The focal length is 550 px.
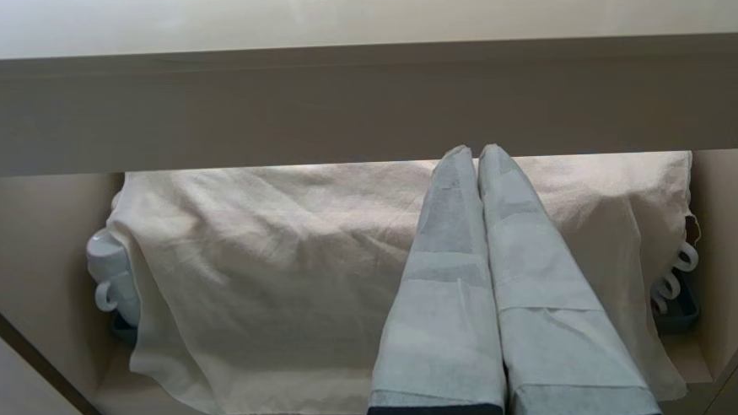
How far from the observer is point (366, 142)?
1.334ft

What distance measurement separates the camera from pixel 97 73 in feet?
1.237

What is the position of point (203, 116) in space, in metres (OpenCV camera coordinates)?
(-0.114, -0.064, 0.399)

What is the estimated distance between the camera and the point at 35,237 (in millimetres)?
653

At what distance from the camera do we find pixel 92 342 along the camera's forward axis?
0.747 metres

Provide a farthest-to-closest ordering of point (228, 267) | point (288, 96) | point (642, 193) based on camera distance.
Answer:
point (228, 267), point (642, 193), point (288, 96)

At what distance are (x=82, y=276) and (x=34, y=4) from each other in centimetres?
38.7

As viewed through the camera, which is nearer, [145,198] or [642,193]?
[642,193]

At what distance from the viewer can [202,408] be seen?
725 millimetres

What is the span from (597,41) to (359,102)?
6.36 inches

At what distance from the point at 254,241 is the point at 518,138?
39.6 centimetres

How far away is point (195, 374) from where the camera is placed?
29.21 inches

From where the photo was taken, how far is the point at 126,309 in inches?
28.87

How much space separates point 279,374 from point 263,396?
1.27 inches

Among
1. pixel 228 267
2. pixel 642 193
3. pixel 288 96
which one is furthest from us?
pixel 228 267

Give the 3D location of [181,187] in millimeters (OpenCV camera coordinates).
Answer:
(-231, -26, 717)

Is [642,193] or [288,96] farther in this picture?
[642,193]

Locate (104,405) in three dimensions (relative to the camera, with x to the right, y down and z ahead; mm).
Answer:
(-341, 257, 760)

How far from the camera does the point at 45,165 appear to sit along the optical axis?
0.444 metres

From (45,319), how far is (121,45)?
422 mm

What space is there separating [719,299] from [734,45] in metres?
0.422

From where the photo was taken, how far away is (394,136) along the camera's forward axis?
1.314ft

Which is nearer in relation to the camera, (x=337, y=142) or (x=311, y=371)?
(x=337, y=142)
